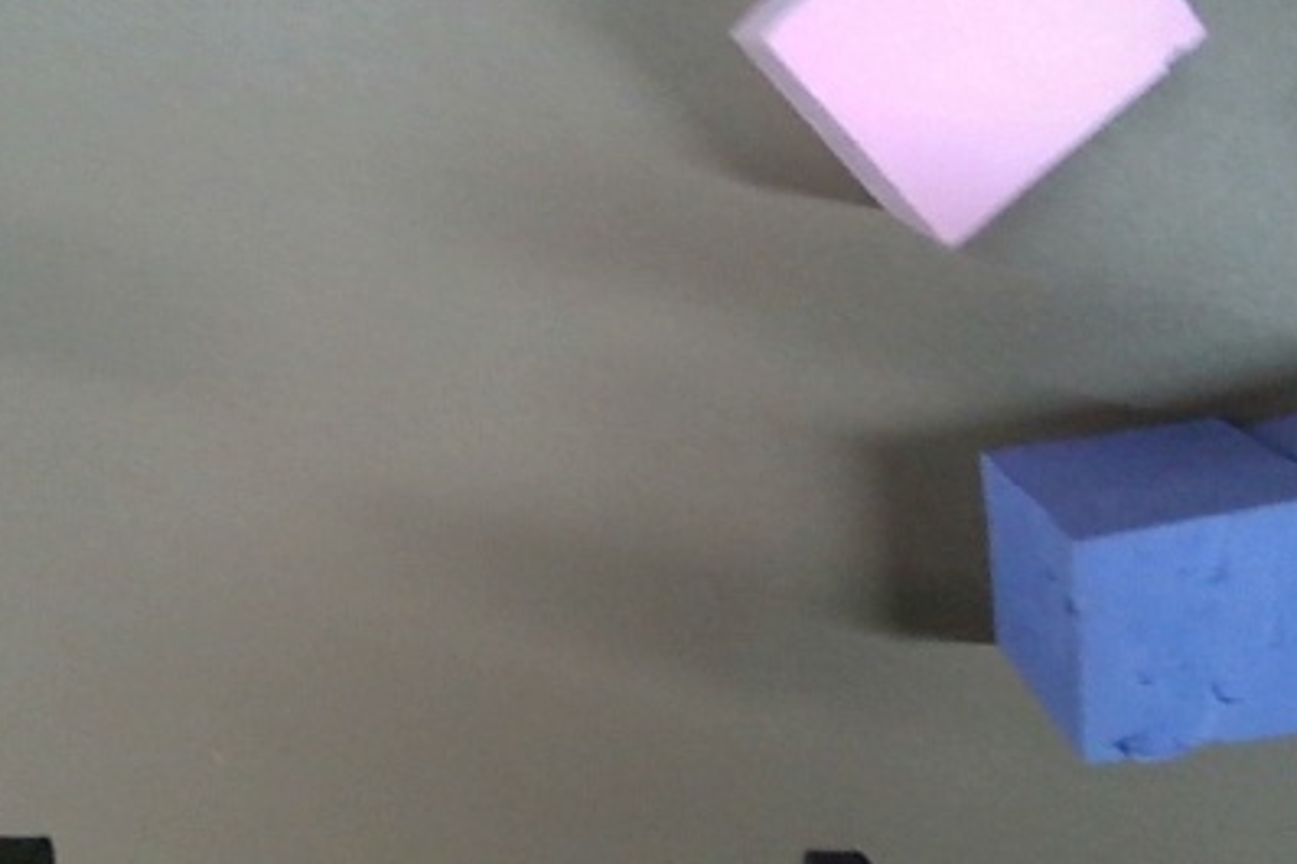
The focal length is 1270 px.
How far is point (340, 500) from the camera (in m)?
0.347
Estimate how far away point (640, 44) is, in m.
0.308
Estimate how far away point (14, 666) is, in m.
0.367
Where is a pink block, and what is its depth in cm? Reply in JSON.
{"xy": [972, 27], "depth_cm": 24.8}
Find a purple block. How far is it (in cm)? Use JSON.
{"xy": [1168, 559], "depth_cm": 28.1}
